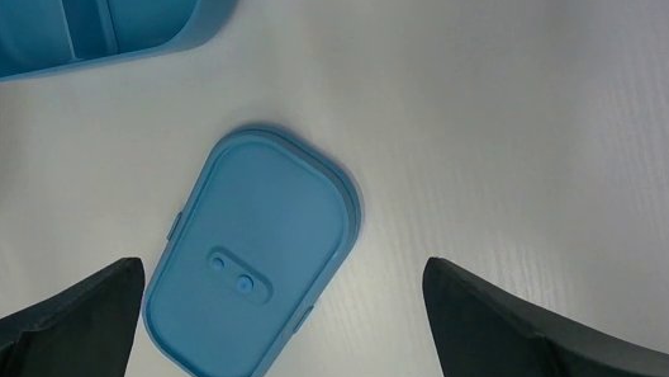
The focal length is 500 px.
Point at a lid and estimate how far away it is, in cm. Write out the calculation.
Location: (264, 231)
Endpoints: (180, 214), (313, 302)
Size in pixels = √((313 - 180)² + (302 - 214)²) = 159 px
True size ≈ 10.0 cm
Depth = focal length · true size / size in pixels = 500 · 10.0 / 159 = 31.4 cm
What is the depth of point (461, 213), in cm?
26.0
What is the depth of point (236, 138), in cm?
28.5
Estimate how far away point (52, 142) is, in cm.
35.0
